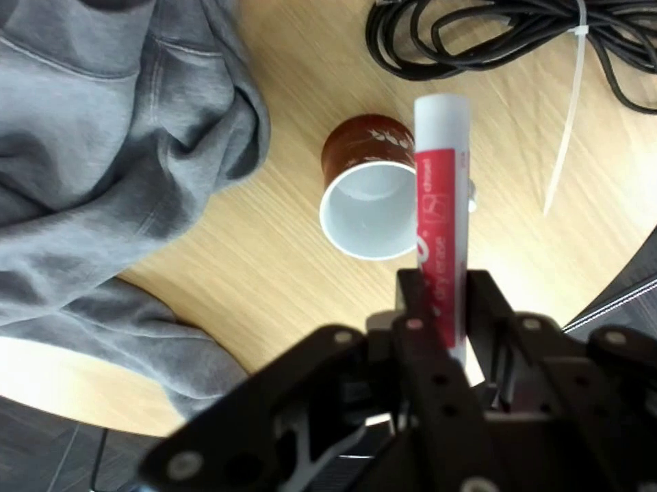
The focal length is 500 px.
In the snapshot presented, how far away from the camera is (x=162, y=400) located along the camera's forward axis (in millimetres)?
675

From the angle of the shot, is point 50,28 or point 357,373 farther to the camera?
point 50,28

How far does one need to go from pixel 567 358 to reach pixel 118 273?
1.524 ft

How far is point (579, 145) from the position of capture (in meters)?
0.458

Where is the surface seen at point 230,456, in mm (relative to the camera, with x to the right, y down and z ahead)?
(-16, 36, 85)

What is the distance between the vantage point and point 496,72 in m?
0.417

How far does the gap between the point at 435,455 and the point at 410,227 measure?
36.3 cm

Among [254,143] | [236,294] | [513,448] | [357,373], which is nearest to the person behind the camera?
[513,448]

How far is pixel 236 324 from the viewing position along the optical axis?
0.577m

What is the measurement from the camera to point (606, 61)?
0.387m

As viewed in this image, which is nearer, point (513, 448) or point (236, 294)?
point (513, 448)

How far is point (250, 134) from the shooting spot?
16.44 inches

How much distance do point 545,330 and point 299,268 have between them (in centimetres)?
41.6

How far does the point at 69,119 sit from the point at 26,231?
0.112 m

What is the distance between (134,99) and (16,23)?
81 mm

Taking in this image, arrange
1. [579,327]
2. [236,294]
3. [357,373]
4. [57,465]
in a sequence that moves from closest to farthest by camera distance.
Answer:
1. [357,373]
2. [236,294]
3. [579,327]
4. [57,465]

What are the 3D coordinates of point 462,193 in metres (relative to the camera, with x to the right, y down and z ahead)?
(0.043, -0.017, 0.158)

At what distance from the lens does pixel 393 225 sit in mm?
441

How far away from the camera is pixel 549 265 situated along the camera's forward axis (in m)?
0.538

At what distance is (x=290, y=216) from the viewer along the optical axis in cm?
49.4

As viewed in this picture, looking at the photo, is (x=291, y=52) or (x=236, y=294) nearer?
(x=291, y=52)

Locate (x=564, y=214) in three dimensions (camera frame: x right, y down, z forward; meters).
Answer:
(0.240, -0.032, 0.500)

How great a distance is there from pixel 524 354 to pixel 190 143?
34.8 centimetres
